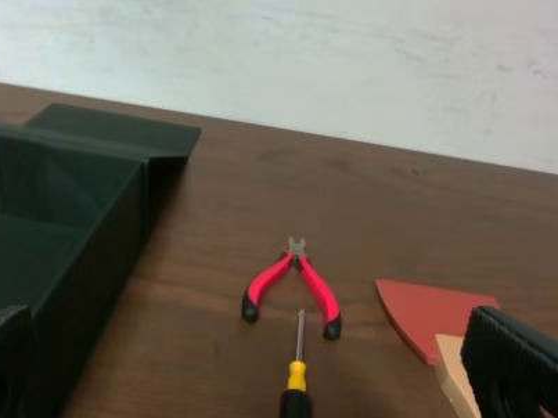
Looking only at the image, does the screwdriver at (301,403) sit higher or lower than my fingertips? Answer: lower
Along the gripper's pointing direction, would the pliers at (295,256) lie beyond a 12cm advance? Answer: yes
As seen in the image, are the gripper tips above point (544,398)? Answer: yes
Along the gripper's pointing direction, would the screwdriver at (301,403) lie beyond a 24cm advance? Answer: no
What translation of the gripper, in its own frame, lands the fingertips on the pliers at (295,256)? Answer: 3.9cm to the right, 14.4cm down and 24.4cm forward
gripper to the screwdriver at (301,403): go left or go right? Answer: right
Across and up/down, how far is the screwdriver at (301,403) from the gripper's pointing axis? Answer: 3.0cm to the right and 14.7cm down
